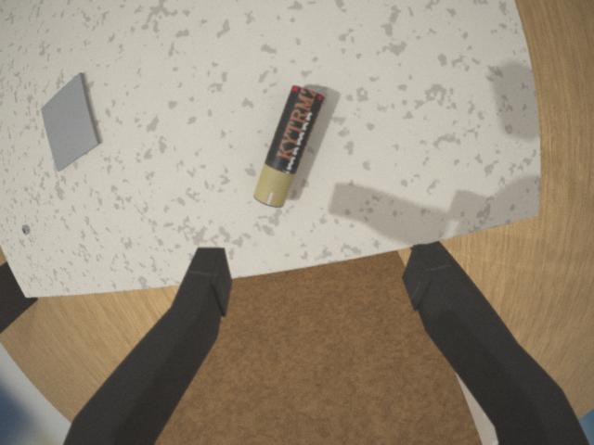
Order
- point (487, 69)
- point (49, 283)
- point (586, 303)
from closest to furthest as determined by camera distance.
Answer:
point (487, 69), point (49, 283), point (586, 303)

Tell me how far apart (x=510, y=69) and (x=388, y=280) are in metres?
0.664

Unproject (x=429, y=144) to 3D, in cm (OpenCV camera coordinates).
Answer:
(7.8, -4.6, 14.4)

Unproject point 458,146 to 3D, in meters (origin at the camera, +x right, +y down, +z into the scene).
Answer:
(0.098, -0.046, 0.143)

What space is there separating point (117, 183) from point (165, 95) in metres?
0.074

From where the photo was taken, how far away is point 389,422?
34.7cm

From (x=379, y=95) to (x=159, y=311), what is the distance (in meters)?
1.325

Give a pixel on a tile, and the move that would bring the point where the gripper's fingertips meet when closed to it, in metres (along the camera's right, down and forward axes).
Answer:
[70,123], offset (-0.181, -0.091, 0.048)

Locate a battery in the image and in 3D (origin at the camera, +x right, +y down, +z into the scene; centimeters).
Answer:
[288, 146], at (-0.4, -3.8, 13.4)

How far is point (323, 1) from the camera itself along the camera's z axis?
11.9 centimetres

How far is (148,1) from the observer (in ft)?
0.392

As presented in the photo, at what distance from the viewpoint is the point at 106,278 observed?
20.3 centimetres

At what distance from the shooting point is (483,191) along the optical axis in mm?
151

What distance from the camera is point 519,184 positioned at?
0.479 feet

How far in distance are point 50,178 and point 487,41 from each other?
34.9 cm

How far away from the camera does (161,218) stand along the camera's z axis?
175 millimetres

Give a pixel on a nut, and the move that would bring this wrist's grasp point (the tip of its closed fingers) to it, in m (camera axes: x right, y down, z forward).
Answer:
(25, 230), offset (-0.298, -0.007, 0.089)

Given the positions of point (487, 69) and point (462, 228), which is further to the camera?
point (462, 228)

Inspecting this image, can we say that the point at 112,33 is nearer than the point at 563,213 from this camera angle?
Yes

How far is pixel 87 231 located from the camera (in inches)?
7.34
